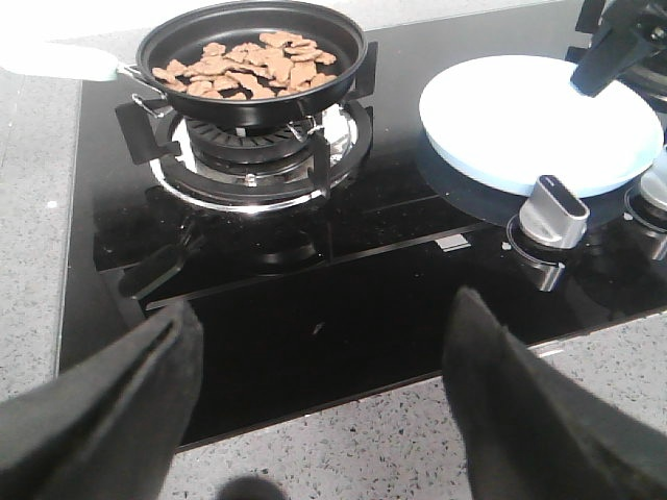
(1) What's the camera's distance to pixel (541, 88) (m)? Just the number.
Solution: 0.463
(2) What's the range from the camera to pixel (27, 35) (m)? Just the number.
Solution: 0.578
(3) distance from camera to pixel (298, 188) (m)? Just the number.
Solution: 0.370
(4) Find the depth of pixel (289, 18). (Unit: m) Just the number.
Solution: 0.430
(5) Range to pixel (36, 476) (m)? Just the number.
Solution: 0.061
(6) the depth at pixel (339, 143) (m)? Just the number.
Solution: 0.412
